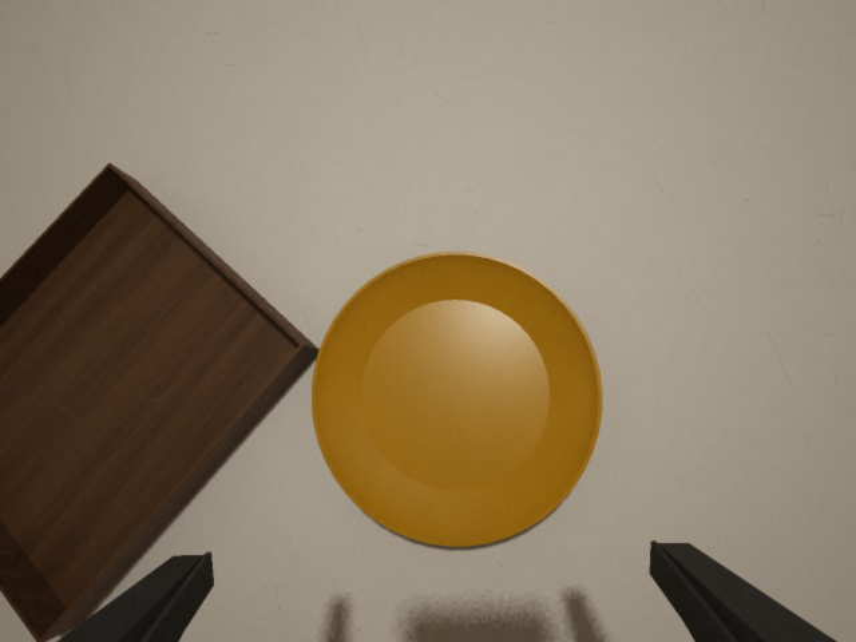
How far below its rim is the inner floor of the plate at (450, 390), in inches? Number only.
0.5
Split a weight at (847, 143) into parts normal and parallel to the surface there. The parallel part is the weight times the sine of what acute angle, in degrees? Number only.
0
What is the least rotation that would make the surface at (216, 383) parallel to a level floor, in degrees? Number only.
0
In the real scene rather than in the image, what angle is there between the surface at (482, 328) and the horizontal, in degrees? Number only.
0
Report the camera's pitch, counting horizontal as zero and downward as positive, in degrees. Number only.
76
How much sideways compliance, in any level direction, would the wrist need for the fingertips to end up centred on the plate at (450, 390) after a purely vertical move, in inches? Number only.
1.7
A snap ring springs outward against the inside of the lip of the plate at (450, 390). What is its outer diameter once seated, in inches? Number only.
5.8
